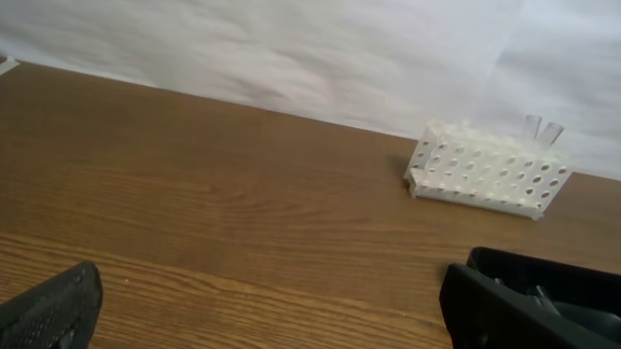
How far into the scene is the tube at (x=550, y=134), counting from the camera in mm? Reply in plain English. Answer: 593 mm or so.
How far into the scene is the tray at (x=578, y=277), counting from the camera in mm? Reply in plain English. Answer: 335 mm or so.
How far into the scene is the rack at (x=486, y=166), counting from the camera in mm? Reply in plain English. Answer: 449 mm or so.
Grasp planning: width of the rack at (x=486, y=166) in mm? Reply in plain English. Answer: Somewhere near 96 mm.
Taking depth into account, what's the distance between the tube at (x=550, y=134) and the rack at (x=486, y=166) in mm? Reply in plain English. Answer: My estimate is 252 mm.
